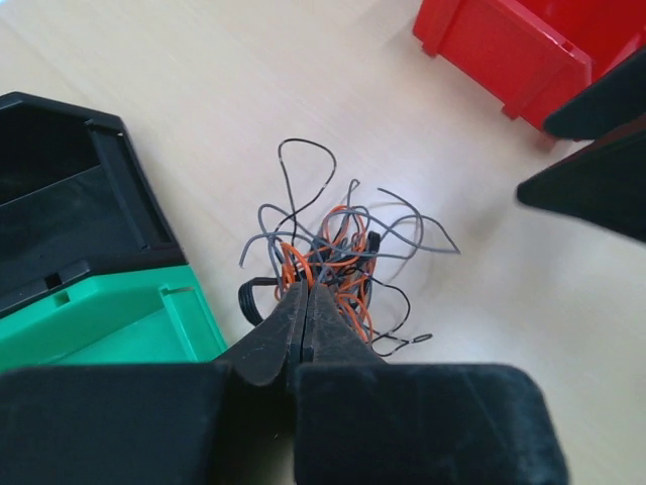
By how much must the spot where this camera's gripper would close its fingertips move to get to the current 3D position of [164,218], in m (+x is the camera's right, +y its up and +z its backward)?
(-0.099, 0.035, -0.106)

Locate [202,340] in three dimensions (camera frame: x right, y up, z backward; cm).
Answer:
(-7.2, -5.3, -22.9)

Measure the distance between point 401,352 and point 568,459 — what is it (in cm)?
13.3

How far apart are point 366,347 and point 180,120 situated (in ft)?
0.929

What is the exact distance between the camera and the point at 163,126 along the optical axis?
1.009ft

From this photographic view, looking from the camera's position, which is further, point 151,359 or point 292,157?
point 292,157

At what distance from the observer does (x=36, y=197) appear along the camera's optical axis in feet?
0.915

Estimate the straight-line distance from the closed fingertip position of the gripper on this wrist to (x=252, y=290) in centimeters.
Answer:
13.7

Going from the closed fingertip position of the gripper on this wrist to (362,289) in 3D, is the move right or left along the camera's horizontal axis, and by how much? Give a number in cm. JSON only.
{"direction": "right", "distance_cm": 3.1}

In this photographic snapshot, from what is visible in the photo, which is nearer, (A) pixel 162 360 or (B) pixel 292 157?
(A) pixel 162 360

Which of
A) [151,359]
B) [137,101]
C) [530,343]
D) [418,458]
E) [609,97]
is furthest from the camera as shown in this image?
[137,101]

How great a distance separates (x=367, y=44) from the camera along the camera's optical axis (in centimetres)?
34.8

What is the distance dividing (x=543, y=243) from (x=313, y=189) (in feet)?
0.610

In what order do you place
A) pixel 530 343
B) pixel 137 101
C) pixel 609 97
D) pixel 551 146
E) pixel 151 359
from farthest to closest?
pixel 551 146, pixel 137 101, pixel 530 343, pixel 151 359, pixel 609 97

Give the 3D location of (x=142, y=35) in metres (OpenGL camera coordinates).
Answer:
(-0.154, 0.179, -0.329)

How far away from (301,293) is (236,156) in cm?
20.6

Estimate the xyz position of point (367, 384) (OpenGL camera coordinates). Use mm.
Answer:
(4, -11, -33)

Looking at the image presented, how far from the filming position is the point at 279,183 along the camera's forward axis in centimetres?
30.3

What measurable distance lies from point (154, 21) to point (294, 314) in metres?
0.339

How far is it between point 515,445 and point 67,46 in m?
0.409

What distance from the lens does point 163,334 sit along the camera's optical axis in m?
0.261

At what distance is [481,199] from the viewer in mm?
315

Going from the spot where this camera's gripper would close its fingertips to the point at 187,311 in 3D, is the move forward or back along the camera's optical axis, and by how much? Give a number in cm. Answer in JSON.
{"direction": "forward", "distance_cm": 8.2}

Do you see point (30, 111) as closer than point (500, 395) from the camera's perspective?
No

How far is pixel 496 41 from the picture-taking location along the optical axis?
0.985 ft

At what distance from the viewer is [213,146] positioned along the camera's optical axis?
0.307 m

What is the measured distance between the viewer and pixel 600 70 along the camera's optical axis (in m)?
0.331
